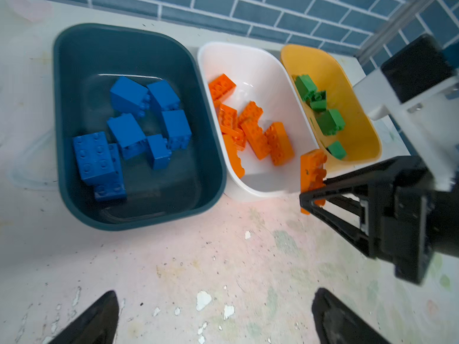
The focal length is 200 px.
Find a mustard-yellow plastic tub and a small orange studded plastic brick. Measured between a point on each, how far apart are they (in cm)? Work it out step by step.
Mustard-yellow plastic tub: at (308, 61), depth ≈ 42.2 cm
Small orange studded plastic brick: at (282, 153), depth ≈ 33.0 cm
Offset in the image plane ≈ 21.4 cm
Depth offset = 42.2 − 33.0 = 9.2 cm
Total distance = √(offset in the image plane² + depth offset²) = √(21.4² + 9.2²) = 23.3 cm
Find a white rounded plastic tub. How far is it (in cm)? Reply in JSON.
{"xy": [253, 68], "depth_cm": 36.3}
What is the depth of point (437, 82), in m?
0.123
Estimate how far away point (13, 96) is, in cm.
24.9
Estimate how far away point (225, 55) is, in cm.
33.0
